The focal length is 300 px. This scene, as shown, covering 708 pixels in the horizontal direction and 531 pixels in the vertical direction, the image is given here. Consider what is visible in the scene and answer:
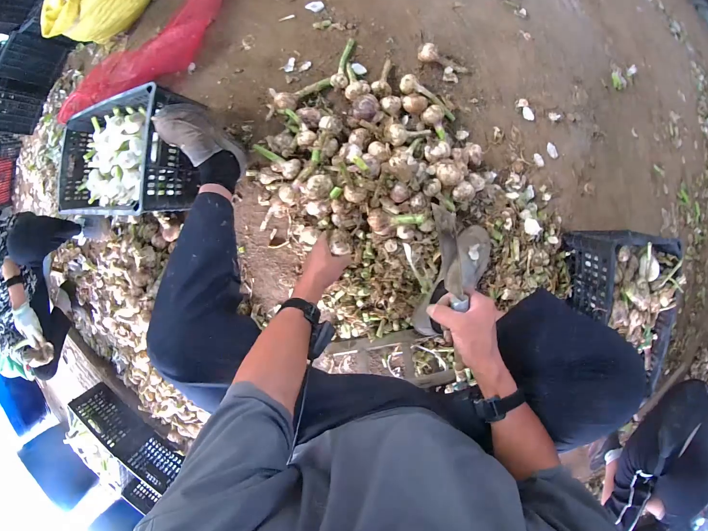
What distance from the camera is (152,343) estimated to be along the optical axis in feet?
1.155

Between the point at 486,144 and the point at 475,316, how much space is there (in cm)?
47.1

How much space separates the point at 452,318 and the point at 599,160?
0.721m

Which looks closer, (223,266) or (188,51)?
(223,266)

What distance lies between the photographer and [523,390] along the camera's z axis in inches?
13.08

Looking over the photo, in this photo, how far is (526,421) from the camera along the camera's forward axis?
301mm

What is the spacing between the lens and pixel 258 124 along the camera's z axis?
26.65 inches

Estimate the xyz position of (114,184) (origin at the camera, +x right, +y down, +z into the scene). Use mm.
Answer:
(-616, -214, 560)

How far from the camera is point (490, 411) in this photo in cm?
33.0

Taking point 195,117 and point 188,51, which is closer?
point 195,117

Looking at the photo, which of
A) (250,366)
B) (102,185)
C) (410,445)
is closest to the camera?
(410,445)

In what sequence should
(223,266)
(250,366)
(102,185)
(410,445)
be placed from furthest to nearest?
(102,185) > (223,266) > (250,366) > (410,445)

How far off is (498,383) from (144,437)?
1.232 meters

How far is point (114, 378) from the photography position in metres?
0.873

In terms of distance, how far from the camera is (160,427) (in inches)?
34.36

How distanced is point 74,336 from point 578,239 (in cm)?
191.1

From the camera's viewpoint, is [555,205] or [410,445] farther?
[555,205]

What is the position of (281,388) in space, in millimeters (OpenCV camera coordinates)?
(-88, 149, 331)

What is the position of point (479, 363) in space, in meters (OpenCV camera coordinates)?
(0.164, 0.126, 0.344)

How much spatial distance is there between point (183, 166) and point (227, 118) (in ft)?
0.592

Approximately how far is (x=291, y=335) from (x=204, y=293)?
0.551ft

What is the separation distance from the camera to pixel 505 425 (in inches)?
12.28

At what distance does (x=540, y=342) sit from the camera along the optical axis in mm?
377
